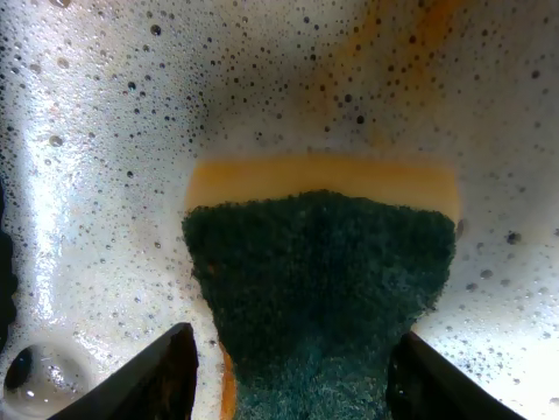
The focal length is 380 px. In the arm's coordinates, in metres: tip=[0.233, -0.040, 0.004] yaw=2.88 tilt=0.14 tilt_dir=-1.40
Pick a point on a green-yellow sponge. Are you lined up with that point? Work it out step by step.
Green-yellow sponge: pixel (320, 268)
Where the gripper would land: (285, 344)
Offset right in the picture ≈ 0.008 m
Offset up in the picture ≈ 0.026 m
Picture right, in the arm's axes = (cos(yaw), sin(yaw)) = (cos(2.88), sin(2.88)) = (-0.966, 0.259)
Picture up, in the arm's axes = (-sin(yaw), cos(yaw)) = (-0.259, -0.966)
Move = offset right × picture right + offset up × picture up = 0.008 × (-0.966, 0.259) + 0.026 × (-0.259, -0.966) = (-0.014, -0.023) m
Target = tip + move = (0.233, -0.040) + (-0.014, -0.023) = (0.219, -0.063) m
Length of the move = √((-0.014)² + (-0.023)²) = 0.027 m
Lined up (within 0.02 m)? 0.027 ≥ 0.02, so no
